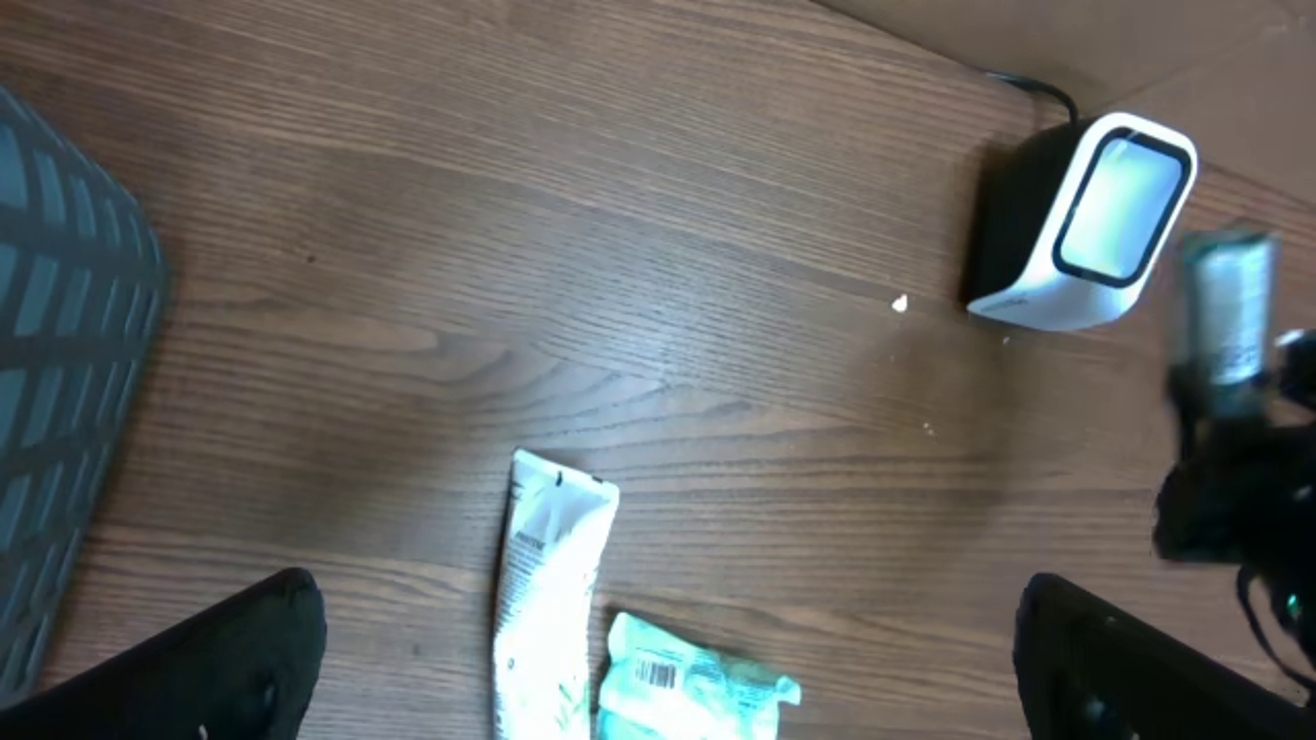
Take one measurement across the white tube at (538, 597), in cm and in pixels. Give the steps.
True size ≈ 4.7 cm
Edge pixels: (497, 593), (589, 603)
Size in pixels = √((589 - 497)² + (603 - 593)²) = 93 px
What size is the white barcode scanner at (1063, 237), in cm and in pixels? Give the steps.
True size ≈ 13.7 cm
Edge pixels: (1023, 326), (1121, 113)
Size in pixels = √((1121 - 1023)² + (326 - 113)²) = 234 px
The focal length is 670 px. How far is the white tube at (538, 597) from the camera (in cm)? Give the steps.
Distance from the camera = focal length × true size / size in pixels = 670 × 4.7 / 93 = 33.9 cm
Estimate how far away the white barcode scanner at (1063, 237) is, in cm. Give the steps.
Distance from the camera = focal length × true size / size in pixels = 670 × 13.7 / 234 = 39.2 cm
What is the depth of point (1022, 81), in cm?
45.7
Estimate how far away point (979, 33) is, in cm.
42.2
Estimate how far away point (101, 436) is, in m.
0.28
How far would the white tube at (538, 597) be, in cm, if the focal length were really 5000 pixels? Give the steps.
Distance from the camera = focal length × true size / size in pixels = 5000 × 4.7 / 93 = 252.7 cm
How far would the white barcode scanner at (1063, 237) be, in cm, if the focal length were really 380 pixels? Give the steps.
Distance from the camera = focal length × true size / size in pixels = 380 × 13.7 / 234 = 22.2 cm
